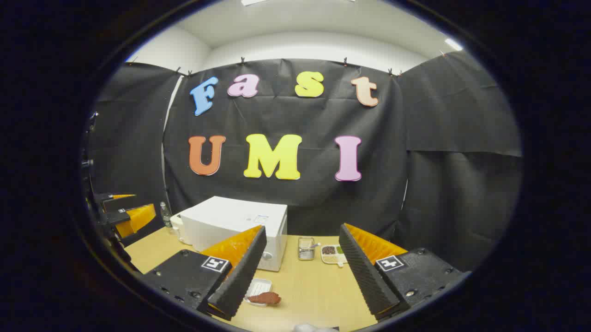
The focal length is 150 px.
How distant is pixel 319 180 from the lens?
0.890 metres

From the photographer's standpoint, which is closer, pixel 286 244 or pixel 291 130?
pixel 286 244

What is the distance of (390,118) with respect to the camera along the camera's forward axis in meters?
0.806

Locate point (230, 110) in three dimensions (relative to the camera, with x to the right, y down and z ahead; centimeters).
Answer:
(-45.5, -46.1, 85.5)

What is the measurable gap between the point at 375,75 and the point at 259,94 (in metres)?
0.897

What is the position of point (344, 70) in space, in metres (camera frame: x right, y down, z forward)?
(0.346, -0.831, 0.810)

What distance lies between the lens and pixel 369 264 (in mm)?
67

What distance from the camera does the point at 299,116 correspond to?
2.880ft

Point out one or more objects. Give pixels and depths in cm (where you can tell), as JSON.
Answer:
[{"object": "microwave", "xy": [235, 225], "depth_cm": 45.5}, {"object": "small white tray", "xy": [257, 287]}, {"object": "small wire basket", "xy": [305, 248]}, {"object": "table", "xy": [313, 291]}, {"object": "divided dish", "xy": [333, 254], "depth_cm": 60.0}]

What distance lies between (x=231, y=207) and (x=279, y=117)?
0.665m

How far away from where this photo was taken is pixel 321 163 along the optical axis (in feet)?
2.894

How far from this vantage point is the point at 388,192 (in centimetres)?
83.7

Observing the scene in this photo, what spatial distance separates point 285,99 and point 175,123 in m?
0.966

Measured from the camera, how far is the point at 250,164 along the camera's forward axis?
0.912 metres

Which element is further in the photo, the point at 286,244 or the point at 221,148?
the point at 221,148

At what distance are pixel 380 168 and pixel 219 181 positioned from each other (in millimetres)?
1085

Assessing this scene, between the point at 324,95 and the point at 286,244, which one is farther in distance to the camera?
the point at 324,95

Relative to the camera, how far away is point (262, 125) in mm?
894
